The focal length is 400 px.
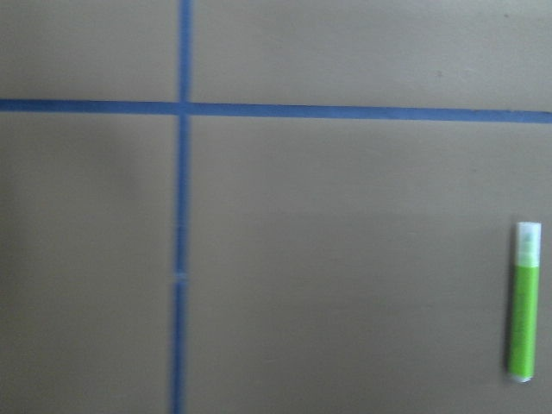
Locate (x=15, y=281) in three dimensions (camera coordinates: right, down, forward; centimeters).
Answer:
(-20.5, 5.7, 31.4)

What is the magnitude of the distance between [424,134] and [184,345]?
25.9 centimetres

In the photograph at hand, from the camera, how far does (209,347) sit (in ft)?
1.069

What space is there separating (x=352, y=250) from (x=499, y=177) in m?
0.135

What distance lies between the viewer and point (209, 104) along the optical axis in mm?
316

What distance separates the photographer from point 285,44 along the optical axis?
1.029 ft

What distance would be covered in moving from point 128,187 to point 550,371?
38.9 cm

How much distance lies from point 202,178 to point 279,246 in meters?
0.082

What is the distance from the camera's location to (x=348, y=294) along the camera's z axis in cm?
33.0

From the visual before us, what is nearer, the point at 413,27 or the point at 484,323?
the point at 413,27

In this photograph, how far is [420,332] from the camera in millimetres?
335

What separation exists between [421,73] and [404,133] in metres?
0.048

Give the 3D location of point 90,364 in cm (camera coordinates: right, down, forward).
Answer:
(-15.0, 12.5, 32.1)

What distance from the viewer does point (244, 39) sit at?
31.2 centimetres

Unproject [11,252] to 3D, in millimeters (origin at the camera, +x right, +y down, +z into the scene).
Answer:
(-207, 34, 313)

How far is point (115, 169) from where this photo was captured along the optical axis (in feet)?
1.026

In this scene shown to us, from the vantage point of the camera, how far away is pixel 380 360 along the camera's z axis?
1.100 ft

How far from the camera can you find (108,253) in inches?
12.47
